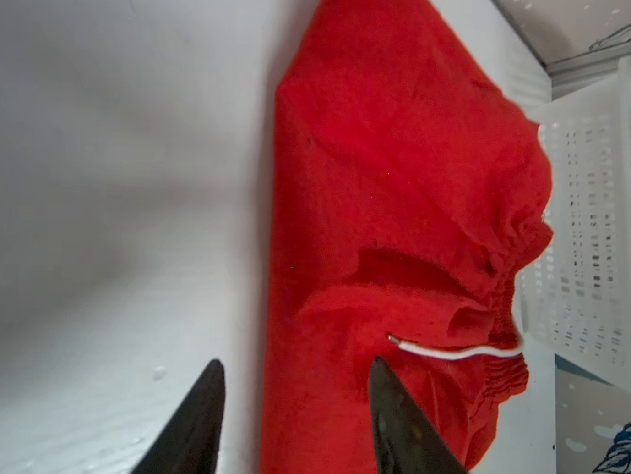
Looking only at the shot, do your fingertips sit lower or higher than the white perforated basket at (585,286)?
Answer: Lower
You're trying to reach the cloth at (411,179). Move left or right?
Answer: Right
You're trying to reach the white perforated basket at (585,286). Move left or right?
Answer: Right
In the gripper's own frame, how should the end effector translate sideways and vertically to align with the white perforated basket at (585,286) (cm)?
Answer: 32 cm right / 15 cm down
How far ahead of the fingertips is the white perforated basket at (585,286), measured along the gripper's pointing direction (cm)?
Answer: 20 cm
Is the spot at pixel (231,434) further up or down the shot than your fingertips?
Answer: Down
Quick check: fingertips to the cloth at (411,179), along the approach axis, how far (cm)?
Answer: 11 cm
